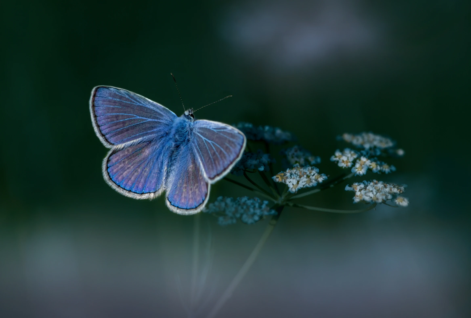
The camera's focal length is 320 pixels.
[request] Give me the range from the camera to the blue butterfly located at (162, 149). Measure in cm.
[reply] 6.5 cm.
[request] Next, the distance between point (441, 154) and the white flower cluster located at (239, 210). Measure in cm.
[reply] 6.7 cm.
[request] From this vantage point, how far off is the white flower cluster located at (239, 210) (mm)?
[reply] 57 mm.
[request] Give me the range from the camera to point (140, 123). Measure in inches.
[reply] 2.6 in.
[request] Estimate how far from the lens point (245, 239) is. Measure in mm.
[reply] 73 mm.
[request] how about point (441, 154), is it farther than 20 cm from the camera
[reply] No.
